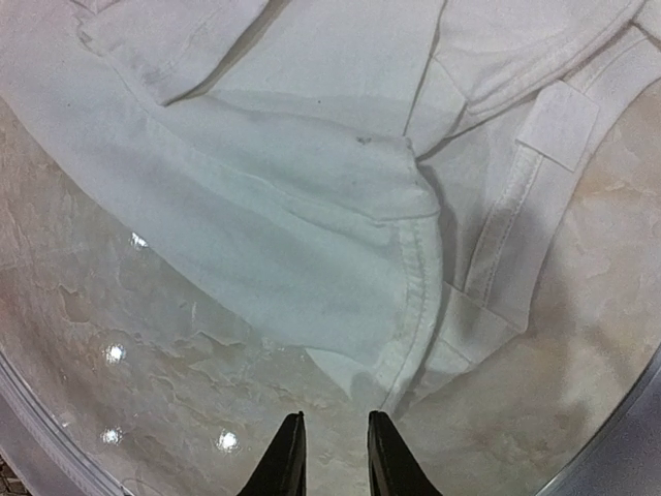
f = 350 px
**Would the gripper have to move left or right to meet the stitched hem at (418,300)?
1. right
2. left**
1

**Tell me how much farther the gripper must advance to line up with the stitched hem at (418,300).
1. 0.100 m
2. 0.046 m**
2

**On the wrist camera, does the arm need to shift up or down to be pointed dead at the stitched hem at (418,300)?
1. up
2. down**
1

